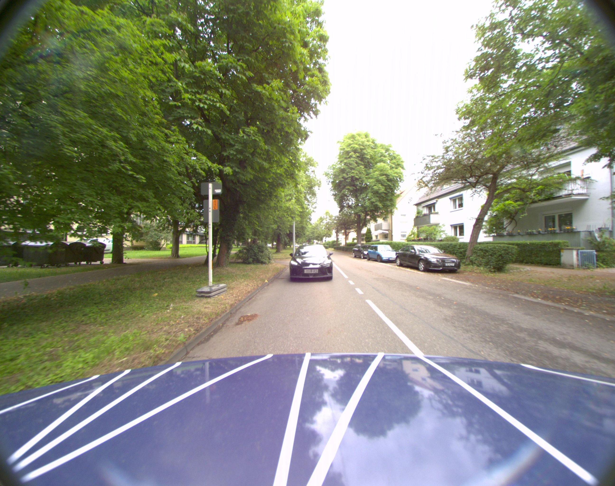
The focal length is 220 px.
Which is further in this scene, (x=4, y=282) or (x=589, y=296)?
(x=4, y=282)

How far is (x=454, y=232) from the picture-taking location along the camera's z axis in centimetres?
2286

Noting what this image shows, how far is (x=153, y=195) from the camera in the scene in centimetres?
493

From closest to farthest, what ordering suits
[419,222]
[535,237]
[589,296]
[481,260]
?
[589,296] → [481,260] → [535,237] → [419,222]

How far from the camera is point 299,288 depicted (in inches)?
319

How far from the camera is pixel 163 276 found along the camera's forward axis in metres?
9.14

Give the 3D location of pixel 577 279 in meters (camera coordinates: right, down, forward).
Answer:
(10.93, 1.38, 8.80)

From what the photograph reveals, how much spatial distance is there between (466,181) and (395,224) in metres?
24.7

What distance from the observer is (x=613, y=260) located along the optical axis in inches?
429

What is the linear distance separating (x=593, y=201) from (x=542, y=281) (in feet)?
27.5

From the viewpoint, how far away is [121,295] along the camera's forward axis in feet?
20.3

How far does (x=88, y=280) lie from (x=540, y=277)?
61.5ft

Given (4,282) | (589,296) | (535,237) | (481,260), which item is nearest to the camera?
(589,296)

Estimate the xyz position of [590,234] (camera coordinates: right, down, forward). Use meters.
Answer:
(14.78, -0.56, 11.34)

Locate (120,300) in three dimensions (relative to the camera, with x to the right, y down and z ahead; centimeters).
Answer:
(-491, 143, 562)

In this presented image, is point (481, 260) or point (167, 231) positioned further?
point (167, 231)

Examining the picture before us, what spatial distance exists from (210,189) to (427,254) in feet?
40.4

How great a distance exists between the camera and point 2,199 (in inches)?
108

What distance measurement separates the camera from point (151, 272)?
36.5ft

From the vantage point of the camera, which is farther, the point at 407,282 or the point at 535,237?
the point at 535,237

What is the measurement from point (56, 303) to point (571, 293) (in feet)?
47.9

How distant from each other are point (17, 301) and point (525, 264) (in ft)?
71.8

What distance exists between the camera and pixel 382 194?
25.4 meters
